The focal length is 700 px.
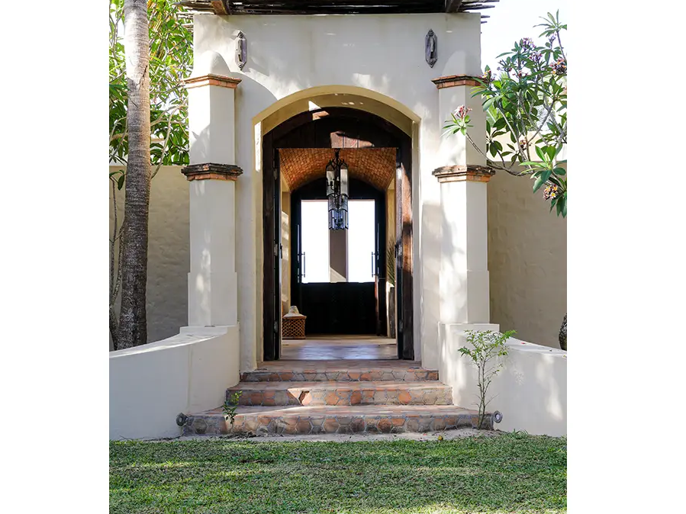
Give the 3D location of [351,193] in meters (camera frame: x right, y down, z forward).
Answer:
(0.17, -1.28, 14.06)

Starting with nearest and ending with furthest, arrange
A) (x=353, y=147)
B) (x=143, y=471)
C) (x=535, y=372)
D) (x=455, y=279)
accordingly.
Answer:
(x=143, y=471) → (x=535, y=372) → (x=455, y=279) → (x=353, y=147)

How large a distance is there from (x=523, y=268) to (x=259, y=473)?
4968 millimetres

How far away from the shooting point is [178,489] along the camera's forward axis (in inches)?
146

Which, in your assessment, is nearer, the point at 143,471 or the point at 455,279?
the point at 143,471

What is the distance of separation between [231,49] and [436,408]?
155 inches

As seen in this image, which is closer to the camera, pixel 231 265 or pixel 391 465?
pixel 391 465

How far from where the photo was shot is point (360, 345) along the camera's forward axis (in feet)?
33.4

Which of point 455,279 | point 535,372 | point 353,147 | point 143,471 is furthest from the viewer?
point 353,147

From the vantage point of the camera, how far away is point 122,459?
440cm

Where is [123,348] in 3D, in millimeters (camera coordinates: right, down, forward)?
(-2188, 911, 6975)

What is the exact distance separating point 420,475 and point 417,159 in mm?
4239

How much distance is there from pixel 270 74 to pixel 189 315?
8.10ft

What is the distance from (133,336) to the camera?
6.91m

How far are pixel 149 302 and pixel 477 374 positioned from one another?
3.95 m

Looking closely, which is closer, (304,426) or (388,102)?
(304,426)

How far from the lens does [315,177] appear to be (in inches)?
544

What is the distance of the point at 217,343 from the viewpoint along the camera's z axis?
20.5 ft

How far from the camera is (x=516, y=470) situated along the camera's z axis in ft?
13.2

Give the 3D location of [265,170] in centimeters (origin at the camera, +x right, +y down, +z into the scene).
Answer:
(-87, -97, 782)

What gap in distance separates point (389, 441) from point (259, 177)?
3.57 meters

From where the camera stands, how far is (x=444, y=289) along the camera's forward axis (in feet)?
21.9

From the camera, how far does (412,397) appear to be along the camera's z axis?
249 inches
